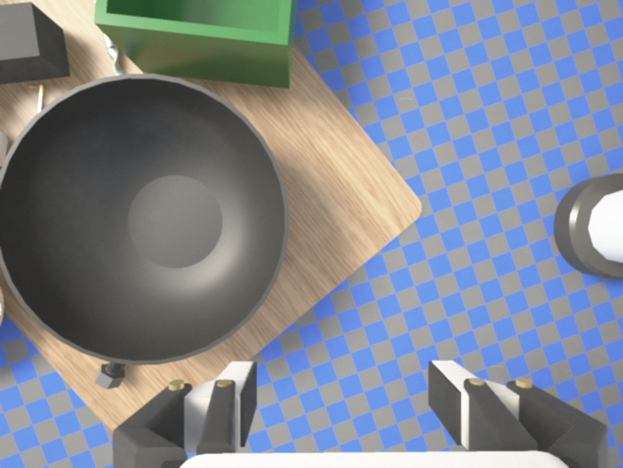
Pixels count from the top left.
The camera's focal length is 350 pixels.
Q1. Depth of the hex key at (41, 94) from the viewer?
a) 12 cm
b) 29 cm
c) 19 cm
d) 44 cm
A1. b

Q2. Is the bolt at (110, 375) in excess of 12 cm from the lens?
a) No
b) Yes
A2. b

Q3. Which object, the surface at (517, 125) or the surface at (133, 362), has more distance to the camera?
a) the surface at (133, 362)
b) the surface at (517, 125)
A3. b

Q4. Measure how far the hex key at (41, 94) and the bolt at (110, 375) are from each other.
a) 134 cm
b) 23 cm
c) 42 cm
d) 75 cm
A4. b

